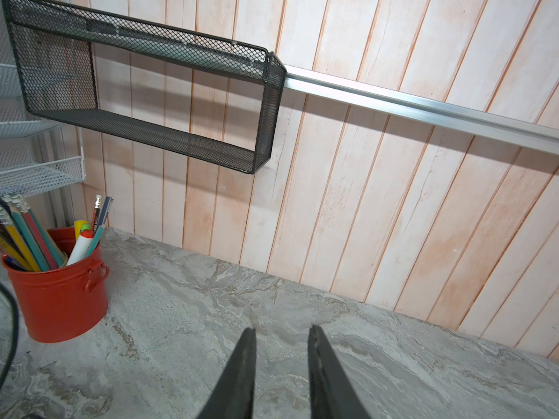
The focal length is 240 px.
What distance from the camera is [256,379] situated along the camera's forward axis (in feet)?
1.12

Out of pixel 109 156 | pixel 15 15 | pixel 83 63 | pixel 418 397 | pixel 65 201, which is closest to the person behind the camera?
pixel 15 15

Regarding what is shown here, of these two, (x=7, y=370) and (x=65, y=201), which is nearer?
(x=7, y=370)

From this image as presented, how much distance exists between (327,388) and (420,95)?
44.3 cm

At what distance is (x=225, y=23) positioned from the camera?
0.39 m

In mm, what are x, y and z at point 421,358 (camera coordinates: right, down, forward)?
(260, 254, 425)

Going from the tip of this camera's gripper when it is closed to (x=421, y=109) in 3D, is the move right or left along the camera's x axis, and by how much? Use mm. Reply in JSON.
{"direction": "right", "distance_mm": 212}

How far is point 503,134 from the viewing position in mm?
337

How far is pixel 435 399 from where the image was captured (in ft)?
1.20

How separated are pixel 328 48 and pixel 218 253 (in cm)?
44.3

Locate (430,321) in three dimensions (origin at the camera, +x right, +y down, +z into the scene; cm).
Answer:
(33.6, 23.1, 51.6)

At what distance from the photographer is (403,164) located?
41.9 centimetres

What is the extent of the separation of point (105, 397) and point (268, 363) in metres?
0.21

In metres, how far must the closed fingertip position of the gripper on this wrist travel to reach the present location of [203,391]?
0.30

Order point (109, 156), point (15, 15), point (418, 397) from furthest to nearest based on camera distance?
point (109, 156) > point (418, 397) > point (15, 15)

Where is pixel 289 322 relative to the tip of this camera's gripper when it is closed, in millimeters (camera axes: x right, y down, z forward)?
(16, 146, 341)

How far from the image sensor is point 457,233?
44.4 cm

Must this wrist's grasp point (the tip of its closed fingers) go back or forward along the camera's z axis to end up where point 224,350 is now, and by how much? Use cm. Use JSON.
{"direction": "forward", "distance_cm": 27.2}

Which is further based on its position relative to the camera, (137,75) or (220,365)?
(137,75)

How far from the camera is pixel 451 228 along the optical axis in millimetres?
443

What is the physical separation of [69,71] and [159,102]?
0.451 feet

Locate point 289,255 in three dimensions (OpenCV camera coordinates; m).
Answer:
(0.022, 0.095, 0.522)

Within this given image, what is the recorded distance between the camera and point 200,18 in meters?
0.40

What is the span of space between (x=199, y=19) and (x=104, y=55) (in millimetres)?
199

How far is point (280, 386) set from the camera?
338mm

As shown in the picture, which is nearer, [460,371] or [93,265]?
[93,265]

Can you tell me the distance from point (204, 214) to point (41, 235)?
0.853 feet
